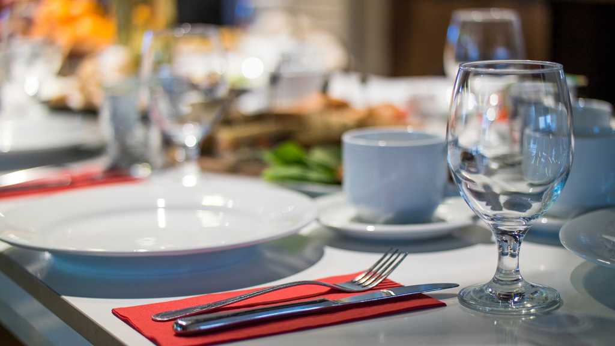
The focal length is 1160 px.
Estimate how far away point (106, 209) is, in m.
1.060
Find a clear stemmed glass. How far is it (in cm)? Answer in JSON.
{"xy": [509, 166], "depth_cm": 80.3}
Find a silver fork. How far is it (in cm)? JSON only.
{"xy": [348, 286], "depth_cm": 84.5}
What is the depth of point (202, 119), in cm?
121.2
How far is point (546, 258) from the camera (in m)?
0.933
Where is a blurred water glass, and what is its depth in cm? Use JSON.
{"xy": [185, 83], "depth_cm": 121.5}
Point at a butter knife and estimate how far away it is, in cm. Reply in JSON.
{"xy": [290, 310], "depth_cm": 78.9}
